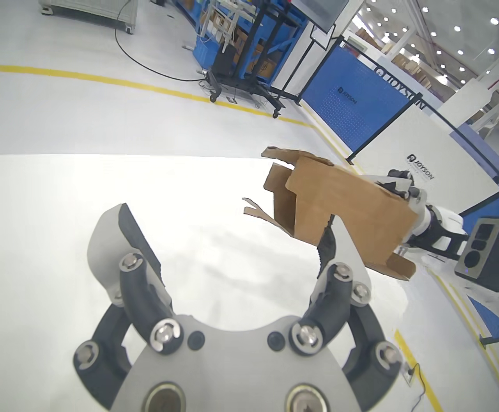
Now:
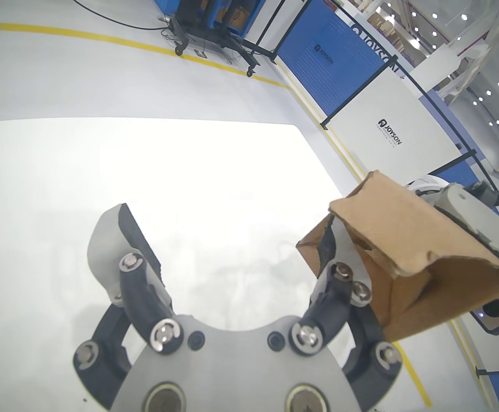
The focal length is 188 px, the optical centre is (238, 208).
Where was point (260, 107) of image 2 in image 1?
[284, 144]
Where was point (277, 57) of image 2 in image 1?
[302, 100]
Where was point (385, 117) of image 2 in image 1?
[414, 152]
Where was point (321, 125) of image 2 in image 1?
[346, 160]
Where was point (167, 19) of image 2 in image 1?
[205, 72]
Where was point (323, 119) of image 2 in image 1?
[349, 154]
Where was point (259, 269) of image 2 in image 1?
[270, 297]
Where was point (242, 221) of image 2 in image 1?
[256, 249]
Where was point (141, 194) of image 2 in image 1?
[168, 219]
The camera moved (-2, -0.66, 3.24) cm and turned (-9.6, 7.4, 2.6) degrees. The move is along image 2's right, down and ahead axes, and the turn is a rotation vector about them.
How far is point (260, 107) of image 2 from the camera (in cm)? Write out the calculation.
In image 1: (284, 144)
Lens distortion: small
Without the rotation = (284, 144) rotated by (9.6, -7.4, -2.6) degrees = (258, 107)
Disparity in x = 258 − 260 = -2 px, too small to triangulate
Depth ≈ 206.1 cm
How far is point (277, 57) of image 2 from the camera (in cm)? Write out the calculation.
In image 1: (302, 100)
Lens distortion: too large to triangulate
Depth ≈ 314.4 cm
